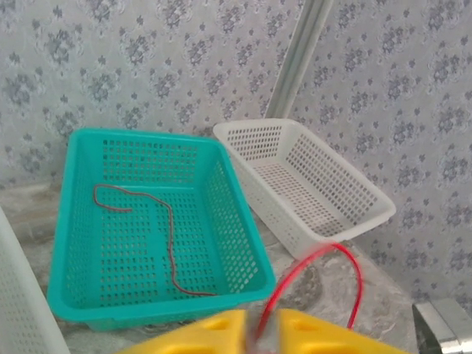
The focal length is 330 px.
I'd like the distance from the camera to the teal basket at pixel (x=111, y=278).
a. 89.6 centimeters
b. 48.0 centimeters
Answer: b. 48.0 centimeters
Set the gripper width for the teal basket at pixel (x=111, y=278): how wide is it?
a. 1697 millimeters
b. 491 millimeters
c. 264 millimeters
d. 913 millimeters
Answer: c. 264 millimeters
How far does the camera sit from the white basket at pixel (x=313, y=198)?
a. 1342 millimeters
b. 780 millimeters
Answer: b. 780 millimeters
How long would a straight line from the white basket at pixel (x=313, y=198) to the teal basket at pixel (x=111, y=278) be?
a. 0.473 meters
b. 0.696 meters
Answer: a. 0.473 meters
